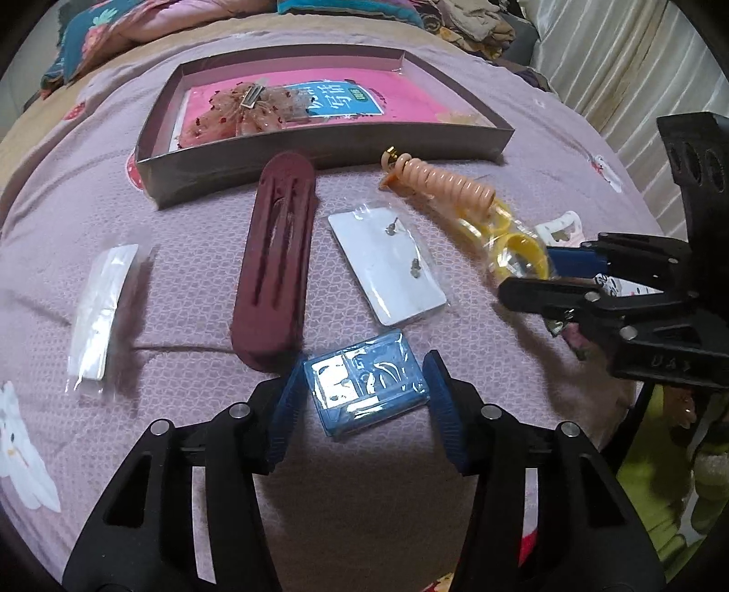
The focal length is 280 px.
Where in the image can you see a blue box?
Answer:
(x=369, y=387)
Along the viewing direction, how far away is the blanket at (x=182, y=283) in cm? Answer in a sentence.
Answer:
Seen from the camera, the blanket at (x=182, y=283) lies at a depth of 11.8 cm.
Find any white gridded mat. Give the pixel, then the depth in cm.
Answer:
I can't find the white gridded mat in this picture.
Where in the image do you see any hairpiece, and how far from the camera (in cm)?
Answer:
(x=242, y=114), 16.0 cm
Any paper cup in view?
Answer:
No.
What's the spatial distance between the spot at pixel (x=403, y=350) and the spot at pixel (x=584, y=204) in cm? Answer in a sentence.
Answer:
Measured point to point, the spot at pixel (x=403, y=350) and the spot at pixel (x=584, y=204) are 29.1 cm apart.
